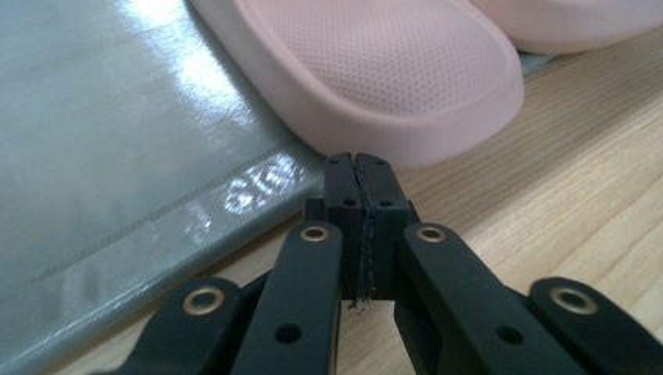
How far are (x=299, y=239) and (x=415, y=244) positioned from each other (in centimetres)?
2.4

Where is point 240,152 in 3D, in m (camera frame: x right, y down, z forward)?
(-0.037, -0.014, 0.137)

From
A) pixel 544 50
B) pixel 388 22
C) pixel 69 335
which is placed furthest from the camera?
pixel 544 50

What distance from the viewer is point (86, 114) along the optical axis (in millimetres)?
148

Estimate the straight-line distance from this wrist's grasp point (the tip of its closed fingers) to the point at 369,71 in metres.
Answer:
0.036

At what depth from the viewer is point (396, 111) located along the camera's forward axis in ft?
0.357

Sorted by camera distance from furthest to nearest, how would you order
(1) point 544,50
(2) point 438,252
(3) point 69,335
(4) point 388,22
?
(1) point 544,50
(4) point 388,22
(3) point 69,335
(2) point 438,252

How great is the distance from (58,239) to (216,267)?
58 mm

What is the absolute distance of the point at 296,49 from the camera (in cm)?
12.1

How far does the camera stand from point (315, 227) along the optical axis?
0.245ft

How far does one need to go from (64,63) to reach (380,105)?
0.525 feet

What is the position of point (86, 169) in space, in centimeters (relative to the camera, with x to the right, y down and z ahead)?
(-9.8, -0.7, 13.4)

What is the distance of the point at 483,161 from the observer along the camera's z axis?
0.139 metres

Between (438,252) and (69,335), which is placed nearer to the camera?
(438,252)

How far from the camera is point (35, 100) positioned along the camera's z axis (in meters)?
0.153

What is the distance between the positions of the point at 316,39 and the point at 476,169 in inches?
3.15

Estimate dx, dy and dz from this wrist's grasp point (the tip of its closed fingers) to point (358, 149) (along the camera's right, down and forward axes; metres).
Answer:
(0.004, -0.008, 0.001)

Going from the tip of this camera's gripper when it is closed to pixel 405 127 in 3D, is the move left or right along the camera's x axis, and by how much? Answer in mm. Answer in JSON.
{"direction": "right", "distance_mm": 19}

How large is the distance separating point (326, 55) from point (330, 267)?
0.270ft

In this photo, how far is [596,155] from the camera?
14.0 cm

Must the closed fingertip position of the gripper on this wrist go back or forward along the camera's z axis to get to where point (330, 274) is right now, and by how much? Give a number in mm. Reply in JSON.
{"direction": "back", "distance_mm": 46}

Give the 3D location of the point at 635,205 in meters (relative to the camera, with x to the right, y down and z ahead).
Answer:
(0.116, 0.007, 0.129)

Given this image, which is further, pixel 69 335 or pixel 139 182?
pixel 139 182

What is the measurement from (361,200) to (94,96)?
144 millimetres

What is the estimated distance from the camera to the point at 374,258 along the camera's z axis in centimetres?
7.9

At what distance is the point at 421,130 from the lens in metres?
0.108

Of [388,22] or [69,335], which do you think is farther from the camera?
[388,22]
